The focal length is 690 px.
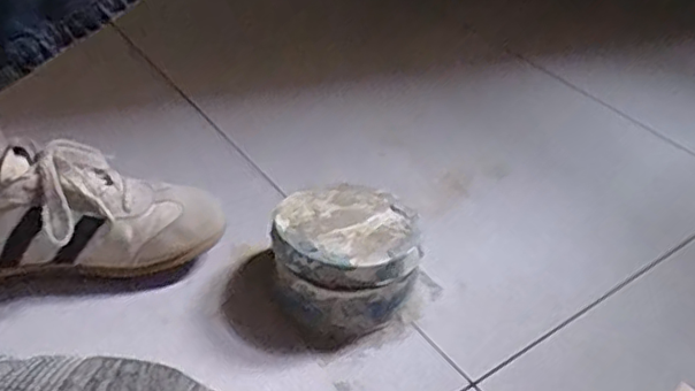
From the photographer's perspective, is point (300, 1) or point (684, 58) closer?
point (684, 58)

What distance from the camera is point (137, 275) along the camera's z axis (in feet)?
1.68

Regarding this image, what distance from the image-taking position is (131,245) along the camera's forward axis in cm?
50.6

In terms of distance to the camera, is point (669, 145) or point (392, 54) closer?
point (669, 145)

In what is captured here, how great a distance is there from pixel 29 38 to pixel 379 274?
0.27 metres

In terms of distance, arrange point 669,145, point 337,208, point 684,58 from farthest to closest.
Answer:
1. point 684,58
2. point 669,145
3. point 337,208

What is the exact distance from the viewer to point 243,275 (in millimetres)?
546

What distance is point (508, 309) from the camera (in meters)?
0.59

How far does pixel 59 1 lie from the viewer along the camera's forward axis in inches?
16.37

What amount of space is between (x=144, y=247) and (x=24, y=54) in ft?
0.52

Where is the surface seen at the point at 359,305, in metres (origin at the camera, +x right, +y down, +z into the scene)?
(0.008, 0.077, 0.484)

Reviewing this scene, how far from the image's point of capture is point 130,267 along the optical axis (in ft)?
1.67

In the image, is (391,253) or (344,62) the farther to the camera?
(344,62)

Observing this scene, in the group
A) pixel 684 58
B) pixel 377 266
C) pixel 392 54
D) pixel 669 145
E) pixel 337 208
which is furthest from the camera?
pixel 392 54

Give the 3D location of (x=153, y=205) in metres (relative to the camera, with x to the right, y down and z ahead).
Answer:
(-0.146, 0.007, 0.520)

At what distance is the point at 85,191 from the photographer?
49.0 centimetres

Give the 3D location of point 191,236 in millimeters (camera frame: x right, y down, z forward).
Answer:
(-117, 31, 518)

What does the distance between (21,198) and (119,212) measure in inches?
2.57

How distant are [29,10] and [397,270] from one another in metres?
0.29

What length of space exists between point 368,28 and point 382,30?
0.02 metres

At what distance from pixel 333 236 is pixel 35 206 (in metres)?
0.21

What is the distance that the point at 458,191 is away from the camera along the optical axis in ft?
2.21

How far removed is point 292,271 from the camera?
487mm
